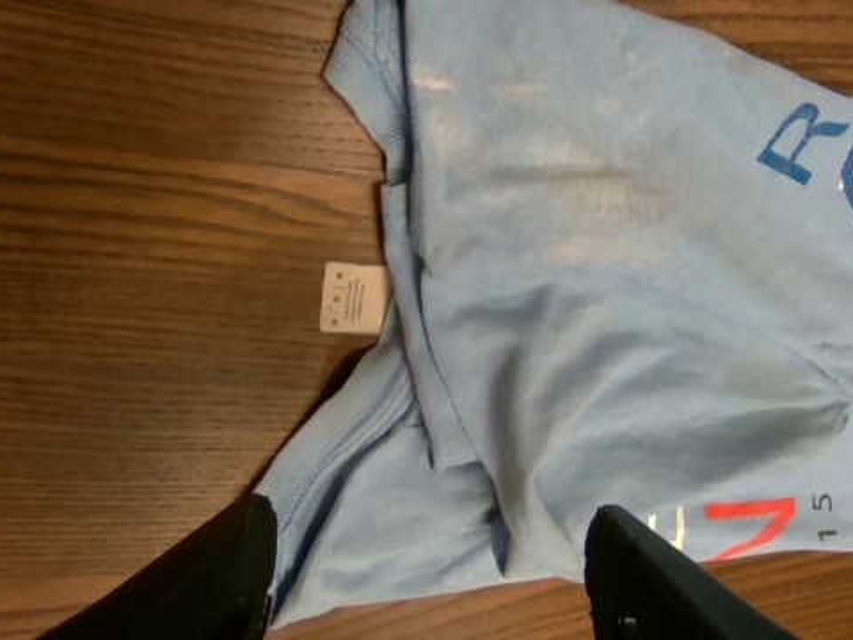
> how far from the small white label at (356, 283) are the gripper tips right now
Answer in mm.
approx 124 mm
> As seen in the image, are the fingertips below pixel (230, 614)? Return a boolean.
False.
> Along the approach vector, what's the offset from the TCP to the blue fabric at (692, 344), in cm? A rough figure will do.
Looks like 15 cm.
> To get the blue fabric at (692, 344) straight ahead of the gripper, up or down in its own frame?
It's down.
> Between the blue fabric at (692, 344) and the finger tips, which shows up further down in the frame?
The finger tips are further down in the frame.
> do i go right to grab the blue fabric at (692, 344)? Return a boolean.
true
